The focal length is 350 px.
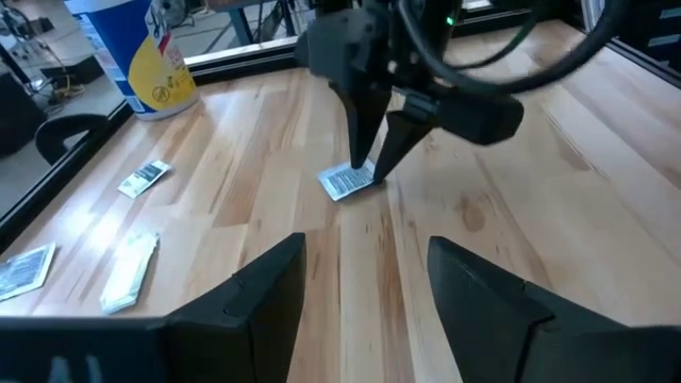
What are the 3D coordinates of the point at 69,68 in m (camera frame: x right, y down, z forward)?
(-2.567, -1.185, 3.202)

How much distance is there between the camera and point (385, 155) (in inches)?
11.07

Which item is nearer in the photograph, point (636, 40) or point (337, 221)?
point (337, 221)

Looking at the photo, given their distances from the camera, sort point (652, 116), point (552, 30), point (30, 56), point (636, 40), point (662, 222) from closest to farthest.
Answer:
point (662, 222), point (652, 116), point (552, 30), point (636, 40), point (30, 56)

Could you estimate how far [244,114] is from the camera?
0.502m

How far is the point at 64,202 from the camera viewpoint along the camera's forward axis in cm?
41.2

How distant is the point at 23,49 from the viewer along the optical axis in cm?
325.5

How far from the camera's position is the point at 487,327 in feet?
0.240

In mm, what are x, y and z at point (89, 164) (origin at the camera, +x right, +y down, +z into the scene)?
(-351, -42, 473)

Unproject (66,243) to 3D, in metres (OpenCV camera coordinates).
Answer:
(-0.287, 0.050, 0.353)

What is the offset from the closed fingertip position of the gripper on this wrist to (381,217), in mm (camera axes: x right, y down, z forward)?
(23, 1, 189)

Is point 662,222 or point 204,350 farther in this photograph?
point 662,222

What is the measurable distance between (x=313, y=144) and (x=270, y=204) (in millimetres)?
103

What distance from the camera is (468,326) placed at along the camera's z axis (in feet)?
0.267

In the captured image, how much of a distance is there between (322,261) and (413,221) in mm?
82

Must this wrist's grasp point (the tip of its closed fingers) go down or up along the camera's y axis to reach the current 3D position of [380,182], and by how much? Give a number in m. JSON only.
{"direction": "up", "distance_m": 0.031}

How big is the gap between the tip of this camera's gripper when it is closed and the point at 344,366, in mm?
134

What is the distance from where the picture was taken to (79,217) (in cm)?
38.3

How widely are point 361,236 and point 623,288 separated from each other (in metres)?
0.178

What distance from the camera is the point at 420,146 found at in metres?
0.365

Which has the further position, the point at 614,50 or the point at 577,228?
the point at 614,50

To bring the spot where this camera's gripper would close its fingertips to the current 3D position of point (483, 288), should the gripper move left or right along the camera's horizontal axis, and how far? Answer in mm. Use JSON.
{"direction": "right", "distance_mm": 20}

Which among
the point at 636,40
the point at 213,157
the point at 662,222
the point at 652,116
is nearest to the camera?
the point at 662,222

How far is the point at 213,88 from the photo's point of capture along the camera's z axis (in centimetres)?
59.9

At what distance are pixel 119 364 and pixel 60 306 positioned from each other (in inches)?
13.56

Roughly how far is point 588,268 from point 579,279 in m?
0.012

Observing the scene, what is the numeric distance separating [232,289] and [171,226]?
31.2 cm
